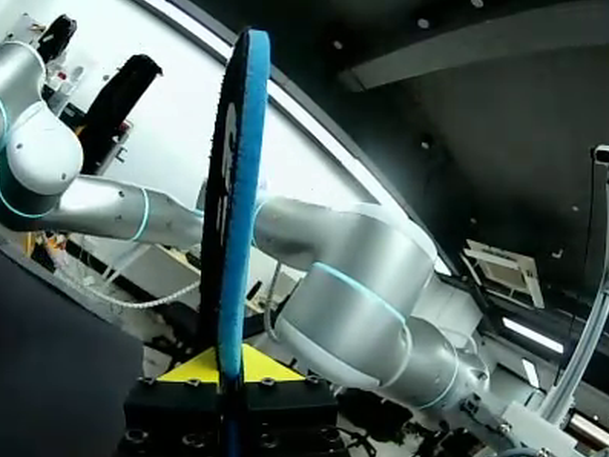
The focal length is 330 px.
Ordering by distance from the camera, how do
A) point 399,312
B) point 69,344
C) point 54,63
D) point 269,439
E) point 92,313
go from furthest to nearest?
point 54,63
point 92,313
point 69,344
point 399,312
point 269,439

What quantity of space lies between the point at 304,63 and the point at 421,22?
4.629 ft

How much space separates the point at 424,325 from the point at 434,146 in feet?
12.009

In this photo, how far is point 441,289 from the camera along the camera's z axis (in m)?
4.856

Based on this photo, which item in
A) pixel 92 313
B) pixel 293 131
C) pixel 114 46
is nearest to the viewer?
pixel 92 313

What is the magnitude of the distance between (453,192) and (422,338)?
422.6 centimetres

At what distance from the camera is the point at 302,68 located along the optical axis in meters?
3.006

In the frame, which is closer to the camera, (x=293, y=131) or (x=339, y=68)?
(x=339, y=68)

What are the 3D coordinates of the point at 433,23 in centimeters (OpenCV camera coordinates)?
(99.7, -140.2, 183.7)

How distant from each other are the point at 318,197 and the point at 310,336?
11.336 ft

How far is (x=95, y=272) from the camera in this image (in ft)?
8.780

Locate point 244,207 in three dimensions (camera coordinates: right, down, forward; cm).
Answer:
(-1.6, -0.6, 8.5)

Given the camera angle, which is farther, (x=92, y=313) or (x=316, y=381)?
(x=92, y=313)

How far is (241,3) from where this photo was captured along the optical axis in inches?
102.48

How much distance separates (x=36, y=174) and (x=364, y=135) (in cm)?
345.3

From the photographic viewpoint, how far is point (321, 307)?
311mm

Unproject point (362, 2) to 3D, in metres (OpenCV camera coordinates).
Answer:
(0.608, -1.898, 2.261)

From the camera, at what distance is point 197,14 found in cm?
241.6

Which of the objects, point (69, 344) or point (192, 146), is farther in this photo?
point (192, 146)

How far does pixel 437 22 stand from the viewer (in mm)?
1801

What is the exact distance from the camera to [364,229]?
1.067 feet

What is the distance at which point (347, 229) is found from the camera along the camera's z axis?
332mm

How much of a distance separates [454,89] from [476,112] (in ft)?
0.986
